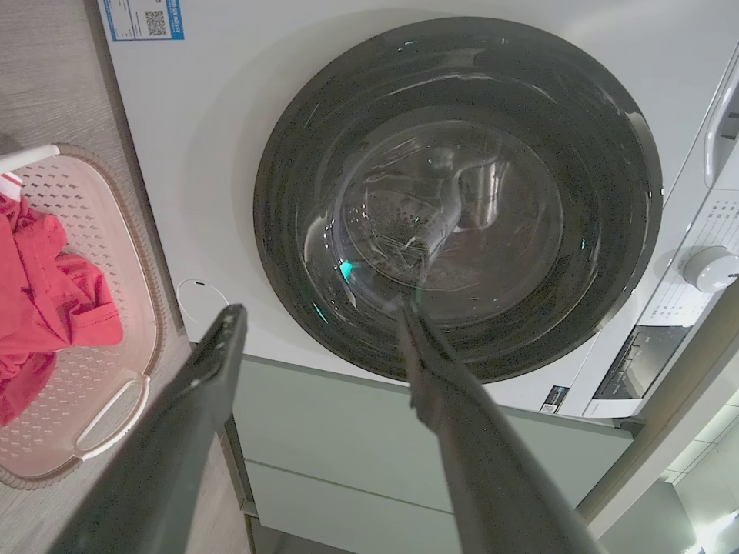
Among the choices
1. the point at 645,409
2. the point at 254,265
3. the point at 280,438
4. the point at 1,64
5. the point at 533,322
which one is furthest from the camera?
the point at 280,438

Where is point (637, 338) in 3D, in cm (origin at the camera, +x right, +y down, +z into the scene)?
(35.9, 8.3, 53.7)

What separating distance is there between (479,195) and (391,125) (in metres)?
0.144

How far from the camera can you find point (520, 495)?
60mm

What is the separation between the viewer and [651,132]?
37.4 cm

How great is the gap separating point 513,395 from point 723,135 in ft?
1.446

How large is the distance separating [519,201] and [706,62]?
0.209 m

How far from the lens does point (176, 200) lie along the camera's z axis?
21.87 inches

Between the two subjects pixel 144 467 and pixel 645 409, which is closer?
pixel 144 467

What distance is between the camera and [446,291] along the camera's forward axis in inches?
22.78

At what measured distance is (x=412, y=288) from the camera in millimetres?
589

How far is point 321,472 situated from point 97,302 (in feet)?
2.409

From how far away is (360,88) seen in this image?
1.313 ft

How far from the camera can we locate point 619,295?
479mm

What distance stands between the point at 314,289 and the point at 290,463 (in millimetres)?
626

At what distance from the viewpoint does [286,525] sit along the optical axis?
1223mm

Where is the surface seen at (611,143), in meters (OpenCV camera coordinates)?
(0.240, -0.133, 0.389)

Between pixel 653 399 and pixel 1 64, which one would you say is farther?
pixel 653 399

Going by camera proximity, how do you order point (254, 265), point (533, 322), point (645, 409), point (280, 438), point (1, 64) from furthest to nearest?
point (280, 438), point (645, 409), point (254, 265), point (533, 322), point (1, 64)

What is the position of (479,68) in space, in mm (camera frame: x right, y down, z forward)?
(107, -203, 370)

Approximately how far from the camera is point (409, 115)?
42.8 cm

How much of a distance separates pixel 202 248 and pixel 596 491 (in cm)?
87.1

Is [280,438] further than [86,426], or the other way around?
[280,438]
